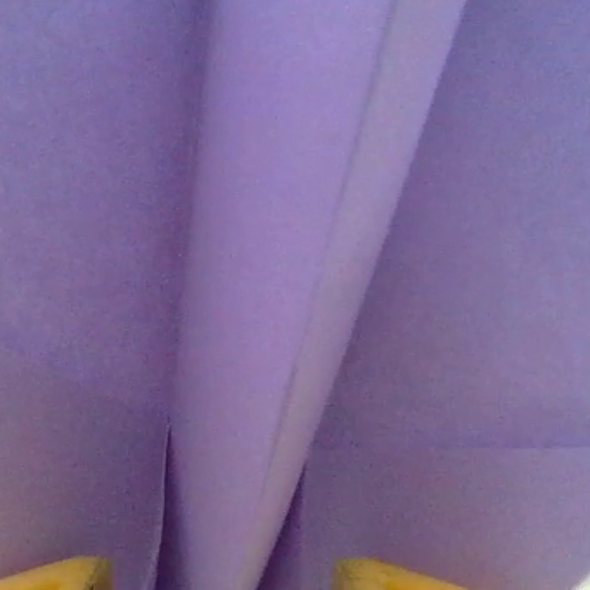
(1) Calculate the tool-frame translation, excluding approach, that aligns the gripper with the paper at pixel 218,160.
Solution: left by 0.1 cm, up by 5.0 cm
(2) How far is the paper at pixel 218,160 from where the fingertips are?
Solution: 5.3 cm
